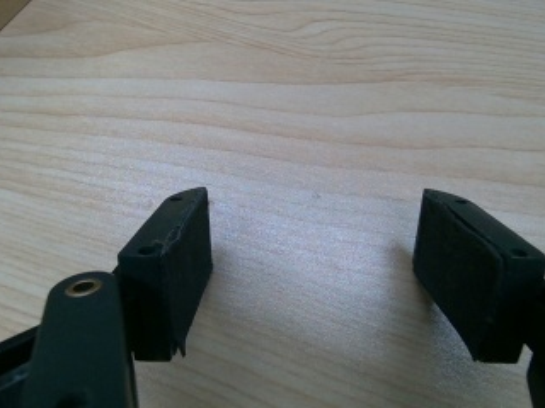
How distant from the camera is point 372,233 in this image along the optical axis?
111mm

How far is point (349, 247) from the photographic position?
10.9 centimetres

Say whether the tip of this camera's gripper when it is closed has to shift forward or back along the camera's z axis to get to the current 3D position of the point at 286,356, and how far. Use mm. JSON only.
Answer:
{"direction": "back", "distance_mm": 17}

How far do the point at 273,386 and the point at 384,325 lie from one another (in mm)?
33

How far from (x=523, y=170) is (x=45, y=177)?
159mm

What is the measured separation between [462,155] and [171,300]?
0.348 feet

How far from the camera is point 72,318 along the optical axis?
0.183ft

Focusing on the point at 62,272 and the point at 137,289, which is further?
the point at 62,272

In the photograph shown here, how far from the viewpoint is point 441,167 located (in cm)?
12.2

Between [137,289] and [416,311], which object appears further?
[416,311]

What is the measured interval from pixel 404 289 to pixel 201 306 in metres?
0.056

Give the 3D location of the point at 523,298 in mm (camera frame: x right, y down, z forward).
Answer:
(45, 17, 64)

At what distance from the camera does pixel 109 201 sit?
0.388ft

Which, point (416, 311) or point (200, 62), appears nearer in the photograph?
point (416, 311)

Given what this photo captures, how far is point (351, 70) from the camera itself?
0.475 ft

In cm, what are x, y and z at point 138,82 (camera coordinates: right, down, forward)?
(-5.1, -4.7, 14.4)

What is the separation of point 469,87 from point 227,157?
96mm

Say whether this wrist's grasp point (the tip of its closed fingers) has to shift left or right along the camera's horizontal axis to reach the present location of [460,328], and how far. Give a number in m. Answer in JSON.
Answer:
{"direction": "right", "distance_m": 0.026}

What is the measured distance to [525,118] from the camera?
13.1cm

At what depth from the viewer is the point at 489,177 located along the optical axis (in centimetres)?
11.9

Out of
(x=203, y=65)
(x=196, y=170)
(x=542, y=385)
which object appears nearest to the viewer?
(x=542, y=385)

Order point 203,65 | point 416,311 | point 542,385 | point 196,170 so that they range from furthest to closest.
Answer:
point 203,65, point 196,170, point 416,311, point 542,385

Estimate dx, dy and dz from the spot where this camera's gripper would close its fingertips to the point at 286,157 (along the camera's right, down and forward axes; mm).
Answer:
(-7, -22, 13)

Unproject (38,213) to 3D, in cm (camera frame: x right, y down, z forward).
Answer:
(-7.3, 0.3, 11.7)

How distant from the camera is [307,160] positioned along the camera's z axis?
12.4 centimetres

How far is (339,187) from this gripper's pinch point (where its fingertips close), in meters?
0.016

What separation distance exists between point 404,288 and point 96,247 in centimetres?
9.0
